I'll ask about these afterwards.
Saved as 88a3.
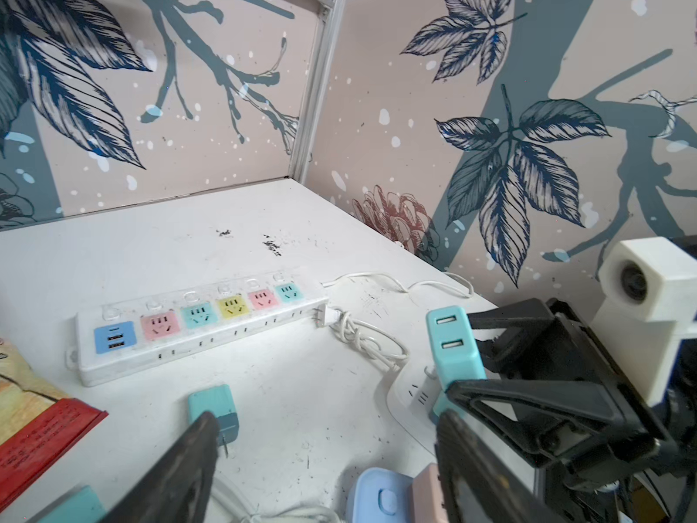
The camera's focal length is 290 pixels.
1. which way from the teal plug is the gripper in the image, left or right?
Left.
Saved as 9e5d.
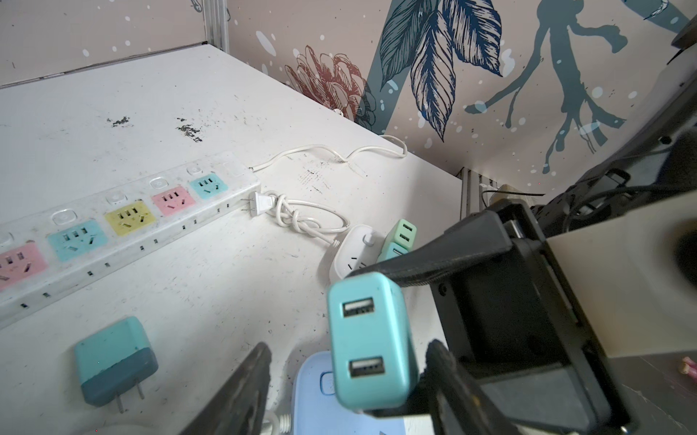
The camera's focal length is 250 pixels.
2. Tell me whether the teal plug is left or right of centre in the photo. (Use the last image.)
Left.
